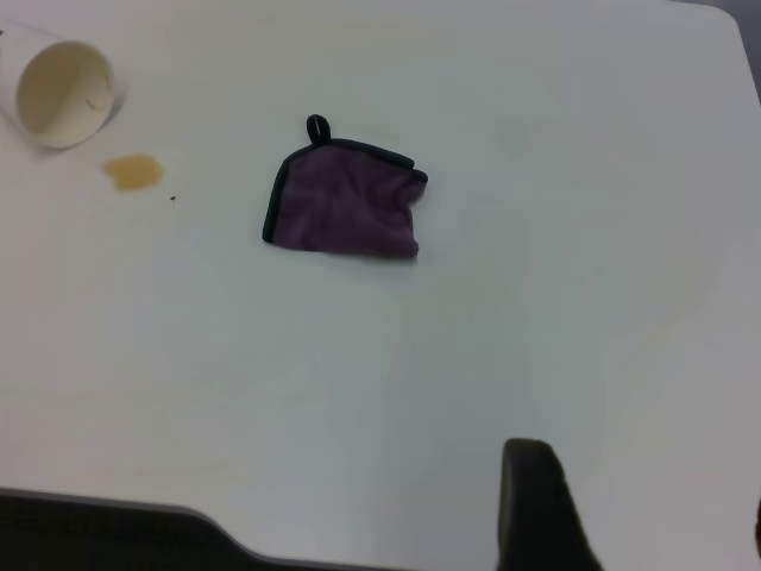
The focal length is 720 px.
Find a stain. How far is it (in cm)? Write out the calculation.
Location: (136, 171)
Edge pixels: (113, 178), (159, 166)
Size in the image = √((159 − 113)² + (178 − 166)²) = 48 px
Real size ≈ 3.7 cm
Depth = focal length × real size / size in the image = 720 × 3.7 / 48 = 55.5 cm
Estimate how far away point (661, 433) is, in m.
0.501
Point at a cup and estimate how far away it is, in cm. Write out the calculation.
Location: (56, 80)
Edge pixels: (57, 37), (57, 148)
Size in the image = 148 − 37 = 111 px
Real size ≈ 9.2 cm
Depth = focal length × real size / size in the image = 720 × 9.2 / 111 = 59.7 cm
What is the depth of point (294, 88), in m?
0.650
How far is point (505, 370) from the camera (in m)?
0.519
